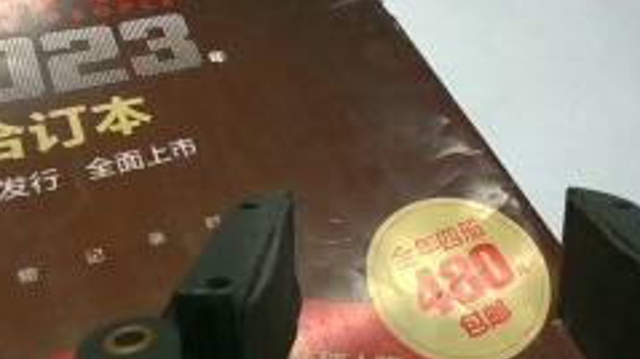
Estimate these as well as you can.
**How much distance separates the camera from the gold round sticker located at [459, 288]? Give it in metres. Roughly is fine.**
0.14 m

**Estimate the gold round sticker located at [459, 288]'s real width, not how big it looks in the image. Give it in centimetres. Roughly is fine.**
4 cm

